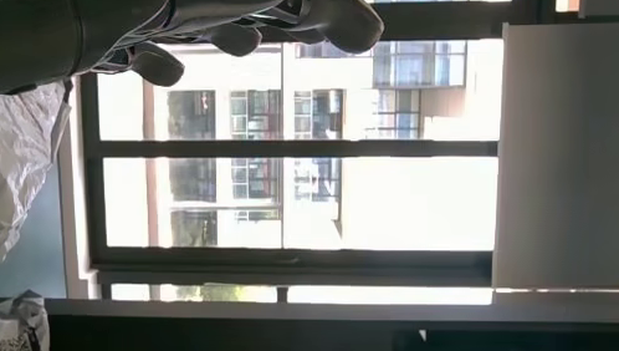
Input: Are the camera and the spot at (175, 171) separated by more than 3 ft? Return a boolean.
Output: true
Input: is the spot at (399, 135) behind the spot at (184, 340) depth-wise
Return a boolean.
Output: true
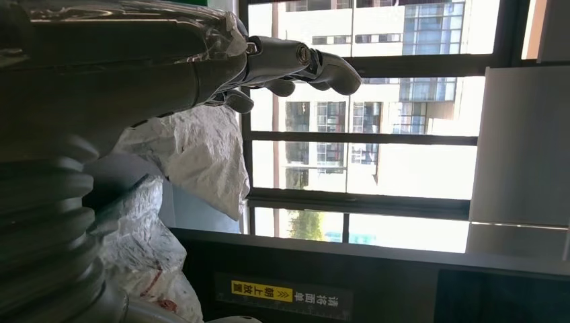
Input: Are the camera and the spot at (322, 134) separated by more than 10 ft? Return a boolean.
Output: false
Input: is the spot at (268, 194) behind the spot at (343, 303) depth-wise
Return a boolean.
Output: true
